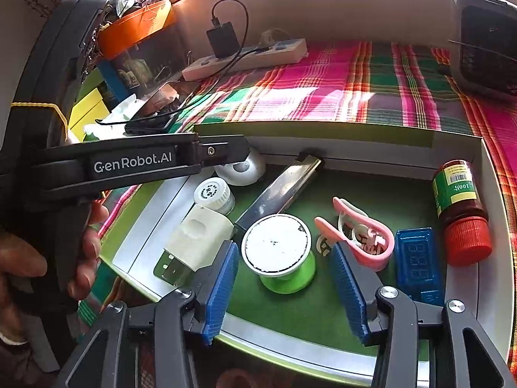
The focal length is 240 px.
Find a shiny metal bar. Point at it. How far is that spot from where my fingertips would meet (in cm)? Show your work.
Where the fingertips would meet: pixel (284, 252), depth ≈ 12.9 cm
Shiny metal bar: pixel (280, 190), depth ≈ 16.3 cm
Ahead = object depth - fingertip depth = 16.3 - 12.9 = 3.4 cm
Right of the fingertips ≈ -0.2 cm
Down from the fingertips ≈ -3.4 cm
Straight-line distance = √(ahead² + right² + down²) = √(3.4² + (-0.2)² + (-3.4)²) = 4.8 cm
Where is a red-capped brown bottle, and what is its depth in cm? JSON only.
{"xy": [459, 205], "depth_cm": 10.1}
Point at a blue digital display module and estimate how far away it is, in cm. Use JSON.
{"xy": [418, 260], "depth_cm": 10.5}
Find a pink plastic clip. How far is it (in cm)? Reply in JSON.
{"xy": [366, 237], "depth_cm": 12.2}
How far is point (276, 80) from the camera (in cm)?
32.2
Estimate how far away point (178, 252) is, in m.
0.13
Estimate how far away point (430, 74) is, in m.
0.26
